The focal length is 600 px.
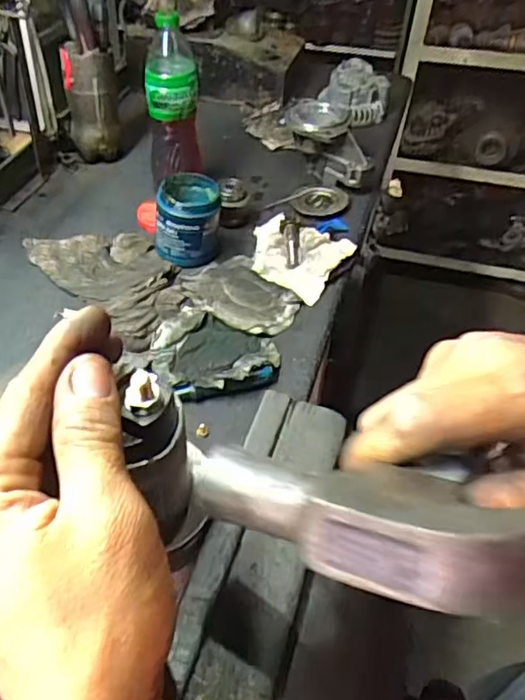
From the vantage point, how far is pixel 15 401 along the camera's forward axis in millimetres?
200

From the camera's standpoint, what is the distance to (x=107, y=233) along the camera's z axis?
977 mm

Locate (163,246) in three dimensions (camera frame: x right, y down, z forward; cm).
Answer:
(-15.0, -15.0, 88.8)

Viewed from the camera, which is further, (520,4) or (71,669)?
(520,4)

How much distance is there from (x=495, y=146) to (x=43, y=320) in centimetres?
169.2

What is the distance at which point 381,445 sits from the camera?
219mm

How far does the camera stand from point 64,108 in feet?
3.603

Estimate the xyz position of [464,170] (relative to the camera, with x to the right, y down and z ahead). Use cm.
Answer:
(64.6, -57.8, 211.3)

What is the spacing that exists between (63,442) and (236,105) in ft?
4.053

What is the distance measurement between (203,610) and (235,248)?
0.749 m

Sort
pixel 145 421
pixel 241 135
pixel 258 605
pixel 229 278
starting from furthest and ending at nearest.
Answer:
pixel 241 135 > pixel 229 278 > pixel 258 605 > pixel 145 421

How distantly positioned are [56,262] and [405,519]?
0.815 m

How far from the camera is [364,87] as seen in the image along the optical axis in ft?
4.212

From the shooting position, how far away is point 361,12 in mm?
2152

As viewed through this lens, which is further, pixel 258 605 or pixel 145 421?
pixel 258 605

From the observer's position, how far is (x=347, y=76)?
1.308 m

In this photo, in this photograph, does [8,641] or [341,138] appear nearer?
[8,641]

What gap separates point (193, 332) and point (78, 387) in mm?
587

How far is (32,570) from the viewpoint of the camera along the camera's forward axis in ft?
0.533

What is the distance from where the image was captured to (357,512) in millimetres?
175

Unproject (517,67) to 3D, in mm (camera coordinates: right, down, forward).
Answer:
(713, -795, 1882)

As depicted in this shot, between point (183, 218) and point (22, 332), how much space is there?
274 millimetres

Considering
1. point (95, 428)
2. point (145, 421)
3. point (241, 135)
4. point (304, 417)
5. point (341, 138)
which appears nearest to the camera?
point (95, 428)
